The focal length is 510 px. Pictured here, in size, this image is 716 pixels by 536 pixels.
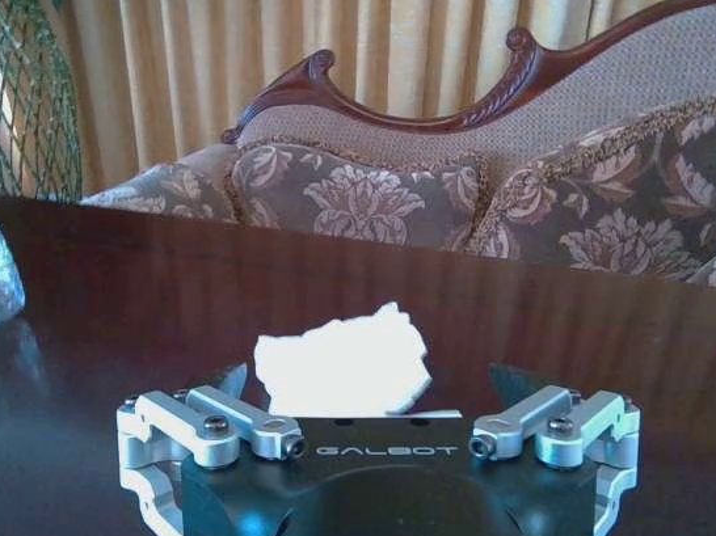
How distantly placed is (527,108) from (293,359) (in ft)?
4.575

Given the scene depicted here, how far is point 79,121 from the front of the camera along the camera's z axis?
2399mm

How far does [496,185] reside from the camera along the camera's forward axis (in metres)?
1.391

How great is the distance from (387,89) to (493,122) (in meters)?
0.705

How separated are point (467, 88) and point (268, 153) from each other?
0.956m

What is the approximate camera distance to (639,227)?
3.846 ft

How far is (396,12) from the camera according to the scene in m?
1.898

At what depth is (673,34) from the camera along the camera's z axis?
4.176ft

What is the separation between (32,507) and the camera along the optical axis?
19.4 cm

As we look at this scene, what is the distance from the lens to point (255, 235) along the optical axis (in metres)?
0.431

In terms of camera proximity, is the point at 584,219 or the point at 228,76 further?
the point at 228,76

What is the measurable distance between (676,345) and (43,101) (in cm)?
196.2

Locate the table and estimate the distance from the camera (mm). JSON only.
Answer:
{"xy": [129, 317], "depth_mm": 309}

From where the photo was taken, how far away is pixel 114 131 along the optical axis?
94.08 inches

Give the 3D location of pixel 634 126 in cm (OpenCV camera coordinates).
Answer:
(63.1, -32.5, 117.3)

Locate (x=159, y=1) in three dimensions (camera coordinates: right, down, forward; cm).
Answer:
(-83.1, -111.6, 208.4)

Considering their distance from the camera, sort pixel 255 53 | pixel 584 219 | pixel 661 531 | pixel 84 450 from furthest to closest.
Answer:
1. pixel 255 53
2. pixel 584 219
3. pixel 84 450
4. pixel 661 531

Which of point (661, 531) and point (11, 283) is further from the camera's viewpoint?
point (11, 283)
